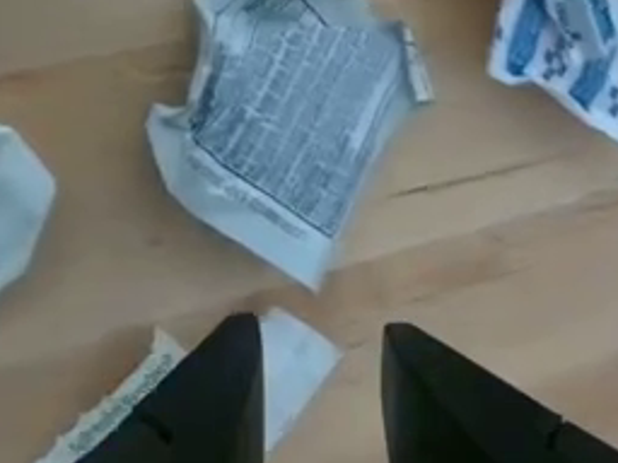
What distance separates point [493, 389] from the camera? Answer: About 8.5 cm from the camera.
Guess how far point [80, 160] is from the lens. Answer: That's 11.6 cm.
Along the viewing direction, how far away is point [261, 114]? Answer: Approximately 12.1 cm.
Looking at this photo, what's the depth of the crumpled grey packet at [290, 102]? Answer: The crumpled grey packet at [290, 102] sits about 12.3 cm away.
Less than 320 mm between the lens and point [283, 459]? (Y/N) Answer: Y
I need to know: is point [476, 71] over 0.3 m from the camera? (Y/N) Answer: N
